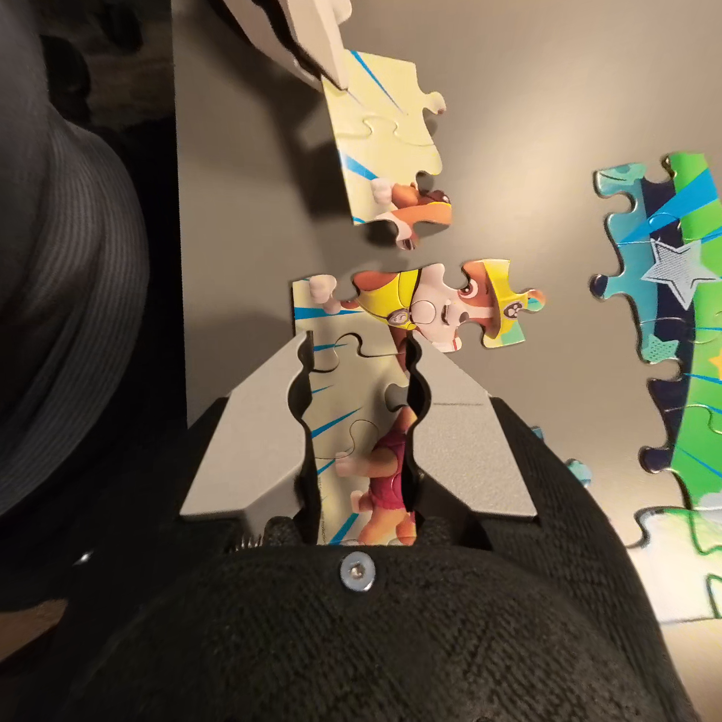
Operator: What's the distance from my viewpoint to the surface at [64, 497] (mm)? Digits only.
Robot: 212
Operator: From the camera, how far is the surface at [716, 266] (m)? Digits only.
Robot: 0.16
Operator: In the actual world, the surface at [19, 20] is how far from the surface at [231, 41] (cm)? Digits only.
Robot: 10
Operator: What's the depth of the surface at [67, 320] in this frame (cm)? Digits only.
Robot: 18
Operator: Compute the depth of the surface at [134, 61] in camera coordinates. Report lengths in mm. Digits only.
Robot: 1033
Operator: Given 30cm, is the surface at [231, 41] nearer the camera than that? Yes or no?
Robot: Yes.
